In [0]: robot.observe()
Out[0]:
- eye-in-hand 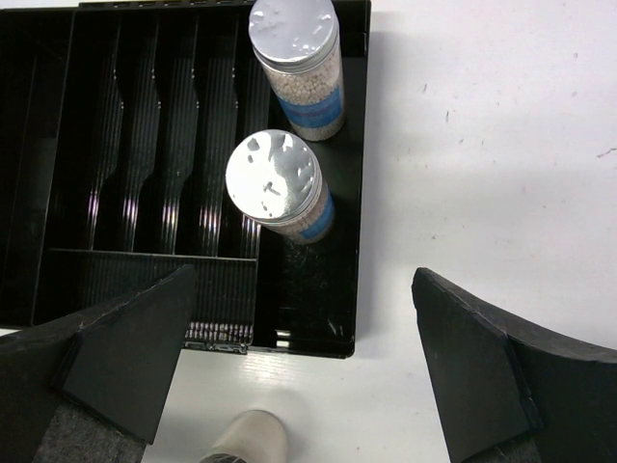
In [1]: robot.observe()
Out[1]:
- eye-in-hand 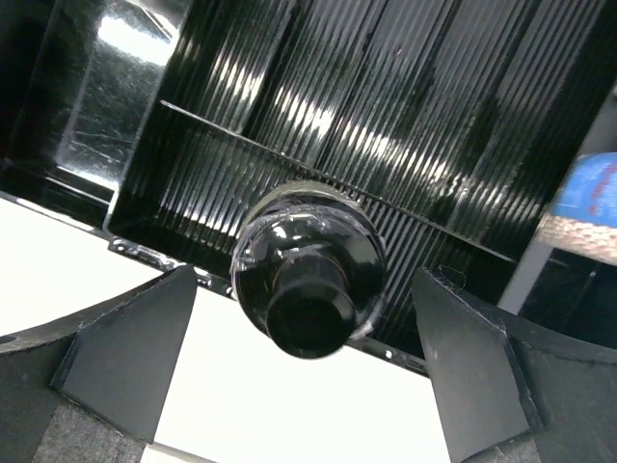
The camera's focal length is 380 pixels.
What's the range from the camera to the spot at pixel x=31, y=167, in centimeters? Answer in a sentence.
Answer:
The distance from the camera to the spot at pixel x=31, y=167 is 22.1 centimetres.
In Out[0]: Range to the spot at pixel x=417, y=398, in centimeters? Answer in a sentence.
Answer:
The spot at pixel x=417, y=398 appears at a camera distance of 34.7 centimetres.
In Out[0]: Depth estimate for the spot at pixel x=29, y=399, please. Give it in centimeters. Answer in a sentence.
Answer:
From the look of it, the spot at pixel x=29, y=399 is 6.6 centimetres from the camera.
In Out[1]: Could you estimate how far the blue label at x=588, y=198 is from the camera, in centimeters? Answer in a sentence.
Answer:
From the lens, the blue label at x=588, y=198 is about 18.7 centimetres away.
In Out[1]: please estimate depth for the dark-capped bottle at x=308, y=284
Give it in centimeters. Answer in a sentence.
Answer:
The z-distance from the camera to the dark-capped bottle at x=308, y=284 is 10.2 centimetres.
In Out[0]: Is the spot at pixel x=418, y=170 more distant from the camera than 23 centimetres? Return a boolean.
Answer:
True
